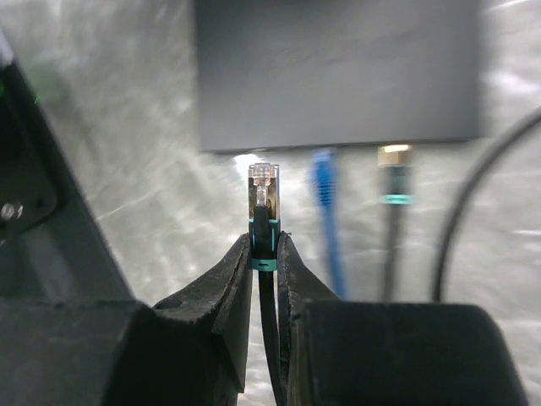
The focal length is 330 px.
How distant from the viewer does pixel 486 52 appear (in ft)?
0.62

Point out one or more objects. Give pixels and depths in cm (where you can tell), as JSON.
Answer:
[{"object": "teal-banded plug", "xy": [395, 178], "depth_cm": 20.1}, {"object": "switch", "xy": [338, 71], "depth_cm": 20.6}, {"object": "black cable", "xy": [464, 194]}, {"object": "blue plug", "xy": [323, 173], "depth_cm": 21.1}]

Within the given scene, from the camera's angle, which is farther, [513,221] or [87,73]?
[87,73]

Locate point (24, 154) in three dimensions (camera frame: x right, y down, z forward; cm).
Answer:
(-19.1, -3.6, 24.9)

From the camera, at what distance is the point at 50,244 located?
0.854 ft

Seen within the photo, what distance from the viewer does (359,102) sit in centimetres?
20.4

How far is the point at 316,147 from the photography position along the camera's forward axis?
212 millimetres

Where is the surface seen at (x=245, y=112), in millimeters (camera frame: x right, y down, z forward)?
(-21, -59, 220)

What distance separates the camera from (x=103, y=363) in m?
0.03

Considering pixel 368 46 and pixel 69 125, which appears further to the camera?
pixel 69 125

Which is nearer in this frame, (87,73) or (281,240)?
(281,240)

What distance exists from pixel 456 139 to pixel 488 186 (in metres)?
0.03

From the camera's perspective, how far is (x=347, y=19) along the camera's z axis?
202mm

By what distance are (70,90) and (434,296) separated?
292 millimetres

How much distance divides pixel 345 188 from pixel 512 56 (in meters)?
0.12

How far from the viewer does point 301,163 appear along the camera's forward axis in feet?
0.70

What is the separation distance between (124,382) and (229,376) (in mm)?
40

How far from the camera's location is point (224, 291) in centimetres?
8.4
